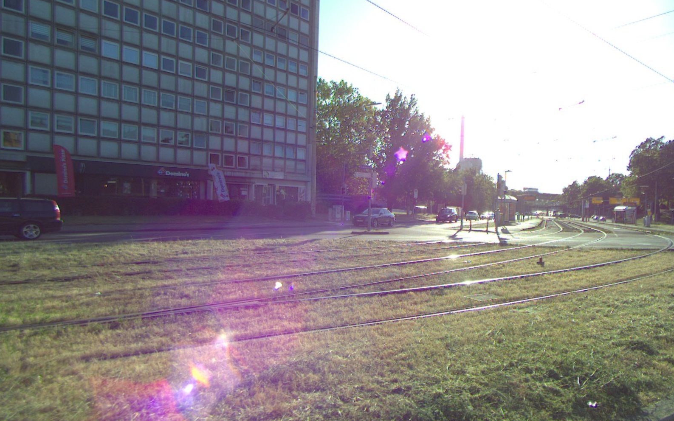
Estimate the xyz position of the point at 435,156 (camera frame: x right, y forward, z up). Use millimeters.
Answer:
(15705, 66079, 8266)

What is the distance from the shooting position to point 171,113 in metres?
36.1

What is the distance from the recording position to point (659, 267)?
10.6 m

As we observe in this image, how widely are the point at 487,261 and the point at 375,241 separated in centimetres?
523

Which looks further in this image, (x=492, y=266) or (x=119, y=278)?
(x=492, y=266)

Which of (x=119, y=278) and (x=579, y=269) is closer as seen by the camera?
(x=119, y=278)

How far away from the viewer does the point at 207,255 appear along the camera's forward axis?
411 inches

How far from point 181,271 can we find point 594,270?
9462 millimetres

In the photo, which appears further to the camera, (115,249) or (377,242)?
(377,242)

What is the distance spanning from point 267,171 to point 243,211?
11553mm

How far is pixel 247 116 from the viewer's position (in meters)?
41.2

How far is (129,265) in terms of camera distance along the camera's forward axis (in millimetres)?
8718

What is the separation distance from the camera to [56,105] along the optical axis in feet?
100

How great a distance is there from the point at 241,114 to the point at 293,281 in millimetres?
35662

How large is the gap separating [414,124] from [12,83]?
41.1 meters

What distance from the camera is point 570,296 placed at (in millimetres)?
6882

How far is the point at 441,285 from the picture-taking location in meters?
7.67

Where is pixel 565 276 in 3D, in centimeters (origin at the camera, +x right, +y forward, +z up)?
(504, 903, -141)

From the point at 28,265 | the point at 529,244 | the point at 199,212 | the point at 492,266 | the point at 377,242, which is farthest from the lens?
the point at 199,212

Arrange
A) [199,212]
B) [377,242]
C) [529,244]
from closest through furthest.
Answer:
[377,242] → [529,244] → [199,212]

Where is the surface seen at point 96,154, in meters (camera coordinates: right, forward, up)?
(-18.16, 32.39, 4.08)

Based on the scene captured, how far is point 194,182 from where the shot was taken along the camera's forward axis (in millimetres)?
38382

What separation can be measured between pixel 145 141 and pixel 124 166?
2.58 metres
